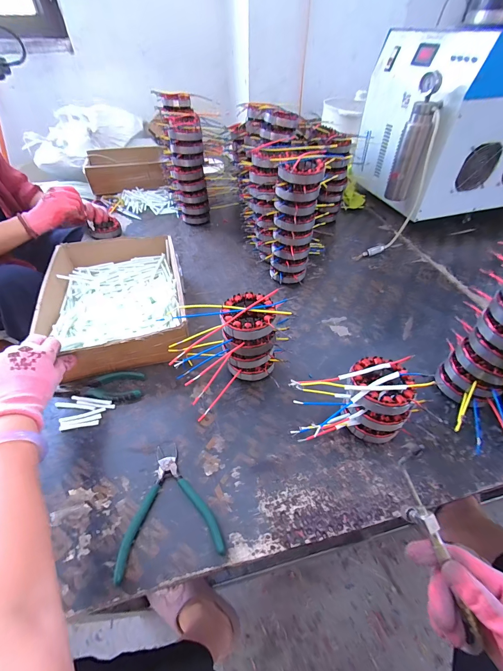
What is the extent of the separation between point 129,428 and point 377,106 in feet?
3.595

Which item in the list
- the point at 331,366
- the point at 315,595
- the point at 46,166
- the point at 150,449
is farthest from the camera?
the point at 46,166

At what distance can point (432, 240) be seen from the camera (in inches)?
33.05

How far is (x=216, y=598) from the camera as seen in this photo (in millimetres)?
605

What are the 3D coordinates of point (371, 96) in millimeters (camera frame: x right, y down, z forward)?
(366, -726, 886)

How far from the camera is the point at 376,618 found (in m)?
0.710

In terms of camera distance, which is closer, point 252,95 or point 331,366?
point 331,366

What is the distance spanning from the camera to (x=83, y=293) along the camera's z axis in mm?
606

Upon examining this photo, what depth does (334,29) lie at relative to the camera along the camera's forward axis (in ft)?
4.046

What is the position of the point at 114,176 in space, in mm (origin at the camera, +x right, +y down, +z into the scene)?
(-476, -550, 1009)

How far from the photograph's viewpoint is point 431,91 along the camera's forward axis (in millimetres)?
666

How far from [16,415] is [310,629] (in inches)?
32.64

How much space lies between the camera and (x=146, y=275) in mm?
677

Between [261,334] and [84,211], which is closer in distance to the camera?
[261,334]

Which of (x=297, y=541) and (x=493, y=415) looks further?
(x=493, y=415)

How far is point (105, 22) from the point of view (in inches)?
52.11

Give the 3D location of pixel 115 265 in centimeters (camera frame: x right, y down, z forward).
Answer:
(-31.7, -16.3, 68.0)

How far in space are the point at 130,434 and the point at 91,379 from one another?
127 millimetres

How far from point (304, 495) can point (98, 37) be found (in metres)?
2.015

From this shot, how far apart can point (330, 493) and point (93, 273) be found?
638 millimetres

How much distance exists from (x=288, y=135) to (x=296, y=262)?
1.128 feet

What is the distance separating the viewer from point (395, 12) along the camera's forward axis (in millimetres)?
1216

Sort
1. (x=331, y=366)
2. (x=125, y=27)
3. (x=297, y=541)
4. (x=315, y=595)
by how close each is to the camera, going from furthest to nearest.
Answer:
(x=125, y=27) > (x=315, y=595) > (x=331, y=366) > (x=297, y=541)
